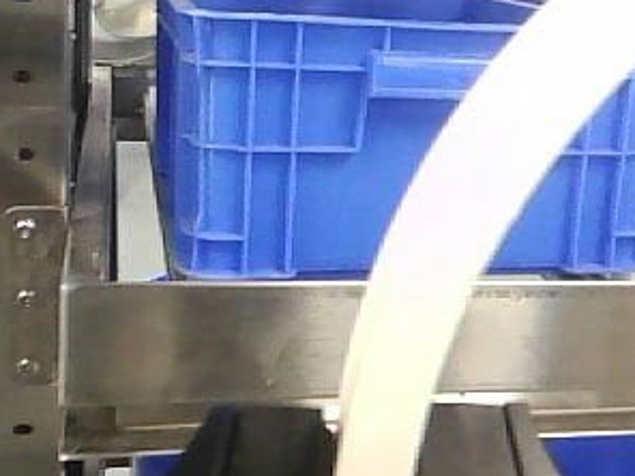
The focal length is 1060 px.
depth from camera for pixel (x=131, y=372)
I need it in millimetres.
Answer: 670 mm
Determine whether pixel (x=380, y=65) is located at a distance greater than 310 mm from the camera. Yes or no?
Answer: yes
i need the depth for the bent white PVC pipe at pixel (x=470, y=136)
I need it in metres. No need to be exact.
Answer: 0.09 m
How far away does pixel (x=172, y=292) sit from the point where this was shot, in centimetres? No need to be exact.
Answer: 65 cm
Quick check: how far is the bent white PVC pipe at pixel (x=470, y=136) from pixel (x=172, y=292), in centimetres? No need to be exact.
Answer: 57 cm
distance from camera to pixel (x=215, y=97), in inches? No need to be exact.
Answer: 24 in
